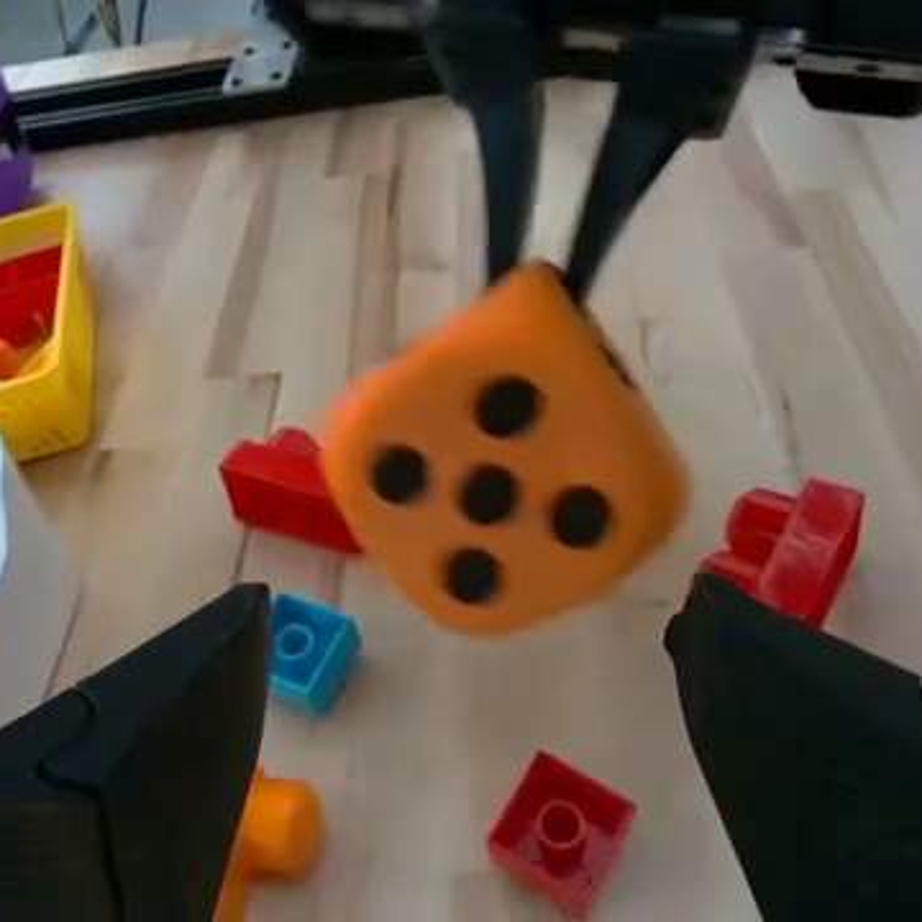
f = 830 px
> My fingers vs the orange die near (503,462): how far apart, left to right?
0.016 meters right
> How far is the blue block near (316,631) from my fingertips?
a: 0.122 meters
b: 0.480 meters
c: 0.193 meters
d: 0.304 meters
c
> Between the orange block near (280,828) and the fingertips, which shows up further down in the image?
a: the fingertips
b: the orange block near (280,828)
b
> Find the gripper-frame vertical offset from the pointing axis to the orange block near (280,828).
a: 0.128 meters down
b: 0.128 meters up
a
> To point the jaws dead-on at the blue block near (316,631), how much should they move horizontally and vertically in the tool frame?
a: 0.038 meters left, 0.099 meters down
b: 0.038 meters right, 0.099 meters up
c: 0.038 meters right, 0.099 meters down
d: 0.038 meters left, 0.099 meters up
a
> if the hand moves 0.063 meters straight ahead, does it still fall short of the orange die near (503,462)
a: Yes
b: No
a
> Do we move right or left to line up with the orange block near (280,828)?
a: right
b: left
b
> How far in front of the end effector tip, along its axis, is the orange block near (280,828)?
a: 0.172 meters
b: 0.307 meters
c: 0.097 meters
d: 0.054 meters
c
